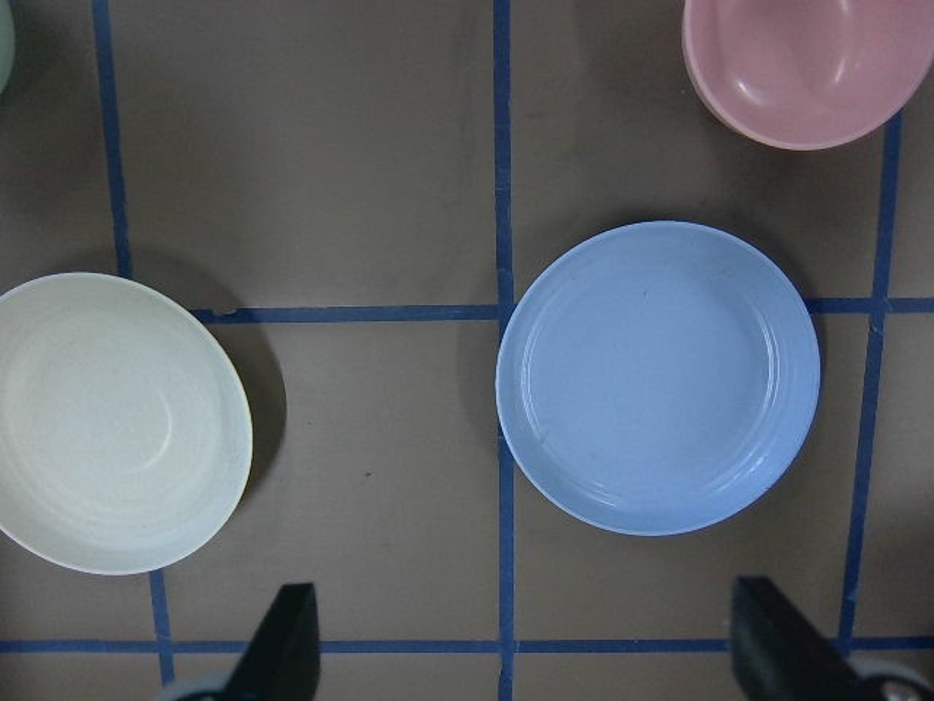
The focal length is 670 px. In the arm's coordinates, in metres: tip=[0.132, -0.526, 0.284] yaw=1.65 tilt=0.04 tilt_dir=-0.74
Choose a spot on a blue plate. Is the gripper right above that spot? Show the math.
Blue plate: at (657, 377)
Going straight down, the gripper lands at: (503, 390)
Error right in the picture ≈ 0.102 m
Error up in the picture ≈ 0.004 m
Picture right, in the arm's axes = (cos(yaw), sin(yaw)) = (cos(1.65), sin(1.65)) = (-0.079, 0.997)
Picture up, in the arm's axes = (-sin(yaw), cos(yaw)) = (-0.997, -0.079)
Move = error right × picture right + error up × picture up = 0.102 × (-0.079, 0.997) + 0.004 × (-0.997, -0.079) = (-0.012, 0.101) m
Goal = tip + move = (0.132, -0.526) + (-0.012, 0.101) = (0.120, -0.425) m
Length of the move = √((-0.012)² + 0.101²) = 0.102 m
Lined up (within 0.02 m)? 0.102 ≥ 0.02, so no
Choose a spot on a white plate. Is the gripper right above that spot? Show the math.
White plate: at (110, 424)
Going straight down, the gripper lands at: (503, 390)
Error right in the picture ≈ -0.265 m
Error up in the picture ≈ -0.023 m
Picture right, in the arm's axes = (cos(yaw), sin(yaw)) = (cos(1.65), sin(1.65)) = (-0.079, 0.997)
Picture up, in the arm's axes = (-sin(yaw), cos(yaw)) = (-0.997, -0.079)
Move = error right × picture right + error up × picture up = -0.265 × (-0.079, 0.997) + (-0.023) × (-0.997, -0.079) = (0.044, -0.262) m
Goal = tip + move = (0.132, -0.526) + (0.044, -0.262) = (0.176, -0.788) m
Length of the move = √(0.044² + (-0.262)²) = 0.266 m
Lined up (within 0.02 m)? 0.266 ≥ 0.02, so no
